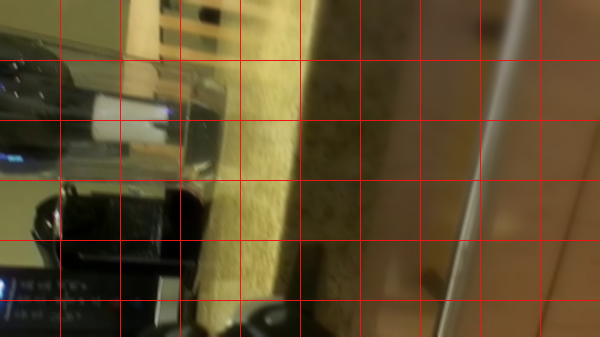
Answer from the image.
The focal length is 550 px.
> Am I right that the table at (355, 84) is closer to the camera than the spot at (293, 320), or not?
No
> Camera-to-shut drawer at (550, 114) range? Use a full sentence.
In this image, the depth of the shut drawer at (550, 114) is roughly 10.7 inches.
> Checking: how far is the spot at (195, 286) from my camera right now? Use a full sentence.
The spot at (195, 286) sits 32.5 inches from the camera.
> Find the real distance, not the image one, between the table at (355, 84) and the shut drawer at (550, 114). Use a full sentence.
The real-world distance between the table at (355, 84) and the shut drawer at (550, 114) is approximately 4.7 inches.
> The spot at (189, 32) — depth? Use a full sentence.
The spot at (189, 32) sits 52.7 inches from the camera.
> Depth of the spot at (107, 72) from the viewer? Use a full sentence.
The z-distance from the camera to the spot at (107, 72) is 25.5 inches.
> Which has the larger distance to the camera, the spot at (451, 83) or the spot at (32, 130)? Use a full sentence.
Seen from the camera, of the spot at (451, 83) and the spot at (32, 130) the further one is the spot at (32, 130).
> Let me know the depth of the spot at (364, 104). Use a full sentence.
The scene depth at the spot at (364, 104) is 8.7 inches.
